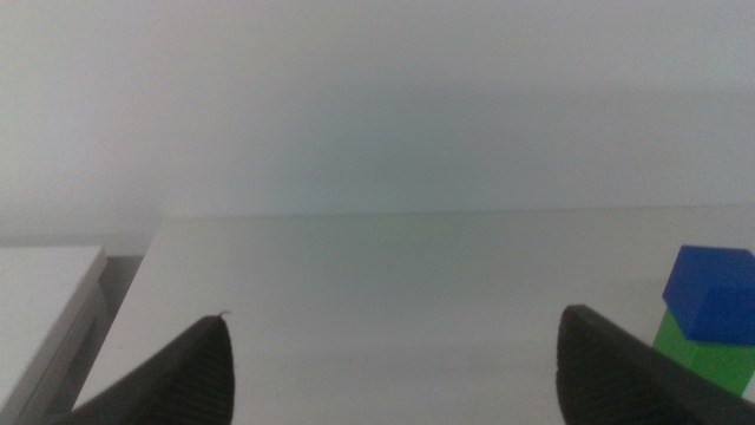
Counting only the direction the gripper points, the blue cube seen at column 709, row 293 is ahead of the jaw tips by 22.0 centimeters.
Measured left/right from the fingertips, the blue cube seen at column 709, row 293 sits 22.1 centimeters to the right.
